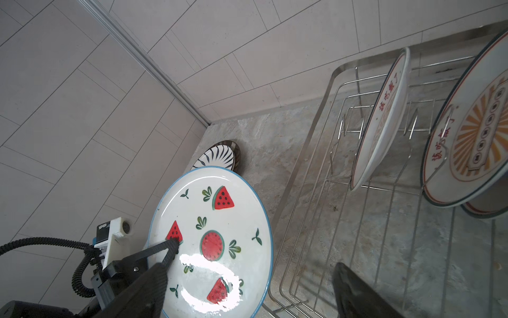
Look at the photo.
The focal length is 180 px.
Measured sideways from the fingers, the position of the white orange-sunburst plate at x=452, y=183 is 24.2 cm to the right.
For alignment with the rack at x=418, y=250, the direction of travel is right.
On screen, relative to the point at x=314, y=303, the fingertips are higher.
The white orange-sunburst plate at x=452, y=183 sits 20.5 cm from the camera.
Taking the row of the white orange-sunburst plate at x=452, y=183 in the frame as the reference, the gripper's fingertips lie below it.
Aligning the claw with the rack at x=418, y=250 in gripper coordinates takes 23.8 cm to the right and 10.8 cm down.
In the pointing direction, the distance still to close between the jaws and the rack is 10.6 cm.
